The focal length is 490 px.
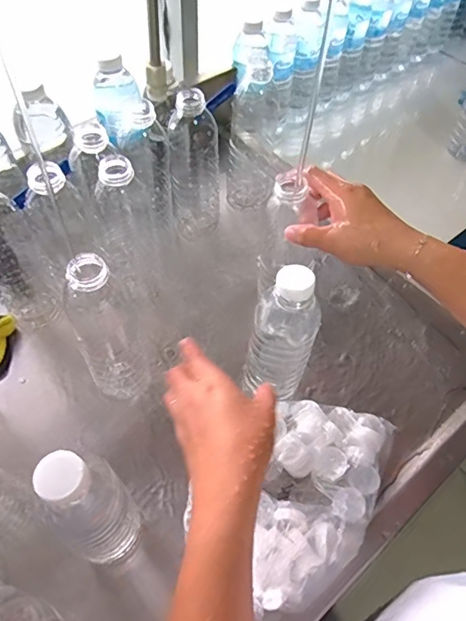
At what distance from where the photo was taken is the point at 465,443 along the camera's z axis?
0.530 metres

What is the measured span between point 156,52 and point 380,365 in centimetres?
45.5

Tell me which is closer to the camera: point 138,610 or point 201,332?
point 138,610

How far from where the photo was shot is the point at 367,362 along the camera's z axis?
59.3 cm

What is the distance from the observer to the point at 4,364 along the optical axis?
56.4 cm

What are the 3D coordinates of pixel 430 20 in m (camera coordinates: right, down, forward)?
(0.401, -0.592, 0.988)

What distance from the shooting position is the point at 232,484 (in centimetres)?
32.7

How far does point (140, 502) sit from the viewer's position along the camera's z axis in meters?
0.487

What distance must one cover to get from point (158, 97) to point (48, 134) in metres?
0.138

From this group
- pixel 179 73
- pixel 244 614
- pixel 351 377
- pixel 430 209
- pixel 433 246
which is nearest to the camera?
pixel 244 614

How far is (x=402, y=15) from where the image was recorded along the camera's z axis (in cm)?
93.1

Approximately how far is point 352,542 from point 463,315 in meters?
0.234

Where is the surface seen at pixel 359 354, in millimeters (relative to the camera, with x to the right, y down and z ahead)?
(156, 54, 597)

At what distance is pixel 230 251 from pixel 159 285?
4.38 inches

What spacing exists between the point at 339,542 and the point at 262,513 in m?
0.076

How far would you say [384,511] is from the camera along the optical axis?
48.6cm

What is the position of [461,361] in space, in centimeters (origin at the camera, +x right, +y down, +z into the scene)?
(28.1, 6.3, 59.6)

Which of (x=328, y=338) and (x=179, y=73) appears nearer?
(x=328, y=338)

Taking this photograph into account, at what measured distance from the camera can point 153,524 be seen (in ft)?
1.581

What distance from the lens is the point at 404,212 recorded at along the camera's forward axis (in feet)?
3.221

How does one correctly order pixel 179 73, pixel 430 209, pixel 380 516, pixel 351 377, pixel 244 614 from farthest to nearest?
1. pixel 430 209
2. pixel 179 73
3. pixel 351 377
4. pixel 380 516
5. pixel 244 614

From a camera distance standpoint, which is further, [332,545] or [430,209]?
[430,209]

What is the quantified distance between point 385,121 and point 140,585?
1047 mm
